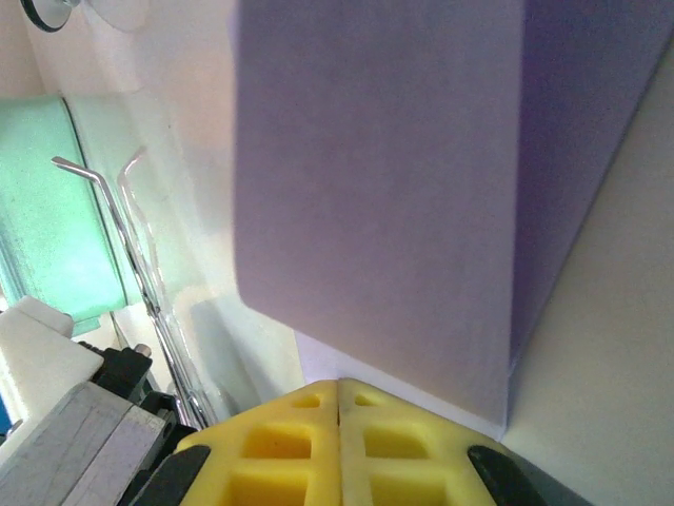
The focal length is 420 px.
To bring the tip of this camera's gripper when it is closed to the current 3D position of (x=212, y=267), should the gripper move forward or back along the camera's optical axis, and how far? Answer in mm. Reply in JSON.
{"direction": "forward", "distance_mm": 64}

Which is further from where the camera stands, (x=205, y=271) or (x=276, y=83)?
(x=205, y=271)

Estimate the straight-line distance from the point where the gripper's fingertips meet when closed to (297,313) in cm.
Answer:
2.6

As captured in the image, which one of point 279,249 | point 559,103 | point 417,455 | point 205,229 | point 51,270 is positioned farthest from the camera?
point 51,270

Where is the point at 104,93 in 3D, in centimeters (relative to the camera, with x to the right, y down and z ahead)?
(-13.2, -9.1, 23.4)

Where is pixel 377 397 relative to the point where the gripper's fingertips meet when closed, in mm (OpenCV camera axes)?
(7, -5, -13)

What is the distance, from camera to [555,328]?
51 mm

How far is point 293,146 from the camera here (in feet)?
0.292

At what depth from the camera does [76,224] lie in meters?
0.393

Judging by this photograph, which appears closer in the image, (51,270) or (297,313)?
(297,313)

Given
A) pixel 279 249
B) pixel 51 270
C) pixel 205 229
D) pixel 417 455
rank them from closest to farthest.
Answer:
pixel 417 455, pixel 279 249, pixel 205 229, pixel 51 270

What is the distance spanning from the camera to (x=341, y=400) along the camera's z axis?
80 mm

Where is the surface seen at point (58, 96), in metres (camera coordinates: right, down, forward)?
(-0.266, -0.151, 0.394)

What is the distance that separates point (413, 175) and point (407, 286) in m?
0.020

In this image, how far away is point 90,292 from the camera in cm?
40.9

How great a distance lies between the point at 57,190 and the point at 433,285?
0.421 m

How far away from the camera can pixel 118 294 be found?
1.408 feet

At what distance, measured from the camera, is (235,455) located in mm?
62

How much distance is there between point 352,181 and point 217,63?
5.7 cm

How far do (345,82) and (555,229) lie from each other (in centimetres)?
4.3

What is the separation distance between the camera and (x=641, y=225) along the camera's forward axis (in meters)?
0.040

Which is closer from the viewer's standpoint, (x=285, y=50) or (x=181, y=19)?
(x=285, y=50)

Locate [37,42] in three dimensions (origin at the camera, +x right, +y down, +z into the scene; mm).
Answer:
(-328, -231, 451)

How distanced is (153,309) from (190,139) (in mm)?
173

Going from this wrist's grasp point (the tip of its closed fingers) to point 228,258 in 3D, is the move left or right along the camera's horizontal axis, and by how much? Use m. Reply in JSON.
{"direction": "left", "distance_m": 0.038}

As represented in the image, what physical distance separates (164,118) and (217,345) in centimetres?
9.7

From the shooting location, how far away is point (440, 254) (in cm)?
6.5
